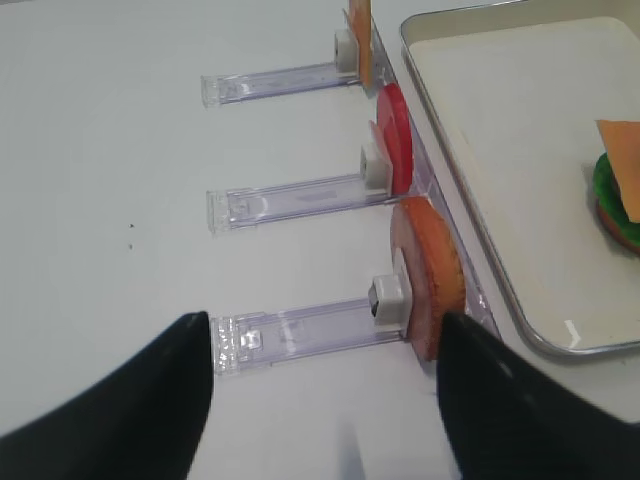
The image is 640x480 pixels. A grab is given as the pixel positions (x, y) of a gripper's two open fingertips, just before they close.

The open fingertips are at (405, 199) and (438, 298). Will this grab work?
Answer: No

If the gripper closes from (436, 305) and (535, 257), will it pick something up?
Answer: No

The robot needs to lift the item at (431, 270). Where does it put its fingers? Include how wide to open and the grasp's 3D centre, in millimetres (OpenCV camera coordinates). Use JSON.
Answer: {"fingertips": [[390, 272], [465, 260]], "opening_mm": 44, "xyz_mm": [62, 28, 282]}

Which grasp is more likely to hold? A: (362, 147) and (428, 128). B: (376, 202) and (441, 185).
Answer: A

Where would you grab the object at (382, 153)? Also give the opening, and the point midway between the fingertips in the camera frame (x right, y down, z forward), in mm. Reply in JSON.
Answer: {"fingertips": [[360, 141], [429, 133]], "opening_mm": 52, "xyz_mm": [55, -60, 366]}

